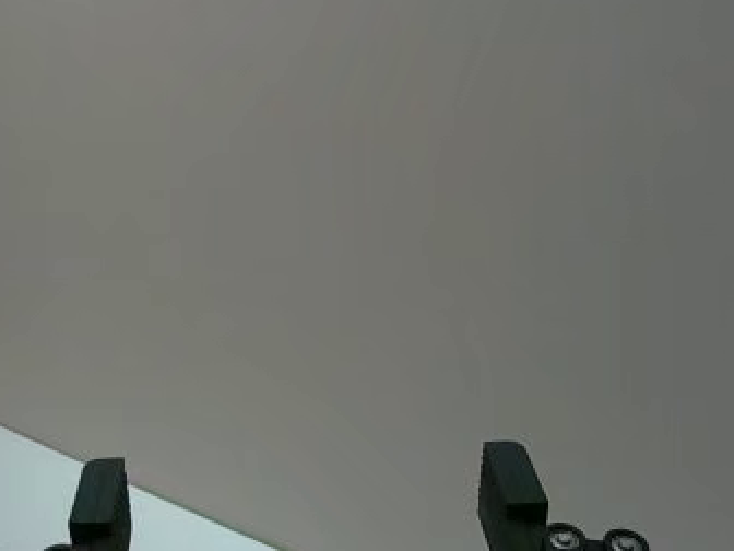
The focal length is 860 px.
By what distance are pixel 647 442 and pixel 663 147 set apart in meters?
0.121

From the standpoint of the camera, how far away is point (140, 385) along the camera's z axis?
58.7 cm

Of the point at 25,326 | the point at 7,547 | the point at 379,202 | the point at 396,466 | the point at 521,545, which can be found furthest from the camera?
the point at 25,326

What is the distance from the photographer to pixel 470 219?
381 millimetres

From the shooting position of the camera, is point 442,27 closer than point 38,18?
Yes

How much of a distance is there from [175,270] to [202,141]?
9.3 centimetres

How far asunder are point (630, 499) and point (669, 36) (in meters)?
0.190

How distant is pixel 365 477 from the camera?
18.79 inches

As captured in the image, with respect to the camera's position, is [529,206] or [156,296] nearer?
[529,206]

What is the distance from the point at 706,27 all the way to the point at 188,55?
26.3 centimetres

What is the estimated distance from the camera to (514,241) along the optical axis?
371 mm

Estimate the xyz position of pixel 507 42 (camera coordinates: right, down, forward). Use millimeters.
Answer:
(55, -92, 343)

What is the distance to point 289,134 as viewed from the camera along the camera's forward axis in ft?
1.409

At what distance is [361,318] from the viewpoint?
44.1 cm

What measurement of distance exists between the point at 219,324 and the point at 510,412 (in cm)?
19.2

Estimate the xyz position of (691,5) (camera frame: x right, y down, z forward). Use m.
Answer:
(0.109, -0.092, 0.297)

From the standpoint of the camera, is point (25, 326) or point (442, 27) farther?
point (25, 326)

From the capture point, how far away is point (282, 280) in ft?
1.533

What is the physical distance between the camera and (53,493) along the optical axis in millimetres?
630

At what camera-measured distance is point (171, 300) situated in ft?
1.755

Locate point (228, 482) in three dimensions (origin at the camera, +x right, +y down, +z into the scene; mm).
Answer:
(-91, 133, 559)

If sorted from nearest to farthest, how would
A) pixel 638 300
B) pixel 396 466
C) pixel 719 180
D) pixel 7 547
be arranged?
pixel 719 180
pixel 638 300
pixel 396 466
pixel 7 547

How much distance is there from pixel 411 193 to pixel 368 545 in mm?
213
